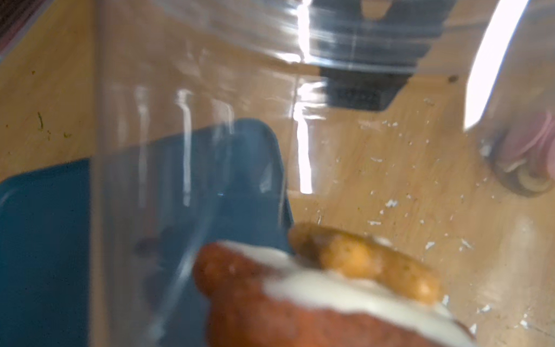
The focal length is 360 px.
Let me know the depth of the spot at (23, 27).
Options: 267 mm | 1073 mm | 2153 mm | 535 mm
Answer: 535 mm
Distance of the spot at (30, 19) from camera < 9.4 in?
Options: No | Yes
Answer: No
